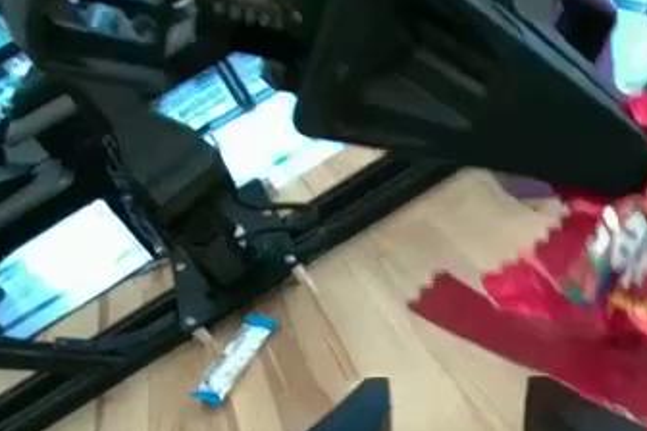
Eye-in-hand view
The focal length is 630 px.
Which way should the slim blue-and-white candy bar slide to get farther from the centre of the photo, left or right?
left

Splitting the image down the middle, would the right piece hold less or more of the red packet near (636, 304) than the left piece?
more

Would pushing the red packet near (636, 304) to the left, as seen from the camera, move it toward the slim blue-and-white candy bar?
yes

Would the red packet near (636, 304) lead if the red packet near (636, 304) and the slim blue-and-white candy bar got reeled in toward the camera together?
yes

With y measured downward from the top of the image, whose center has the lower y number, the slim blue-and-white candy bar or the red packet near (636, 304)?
the red packet

